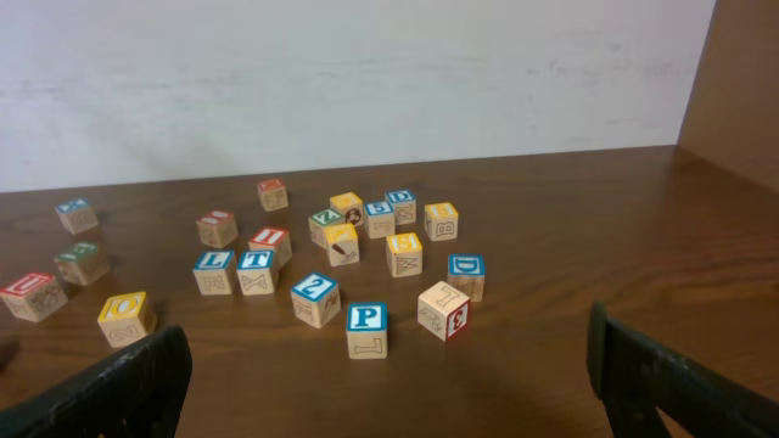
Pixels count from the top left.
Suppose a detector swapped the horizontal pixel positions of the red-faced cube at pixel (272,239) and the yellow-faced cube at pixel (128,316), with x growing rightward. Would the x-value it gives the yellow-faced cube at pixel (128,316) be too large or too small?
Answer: too large
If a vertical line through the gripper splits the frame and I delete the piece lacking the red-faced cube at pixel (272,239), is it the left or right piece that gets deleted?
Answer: right
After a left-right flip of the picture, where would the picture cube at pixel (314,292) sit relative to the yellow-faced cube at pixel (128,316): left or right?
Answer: left
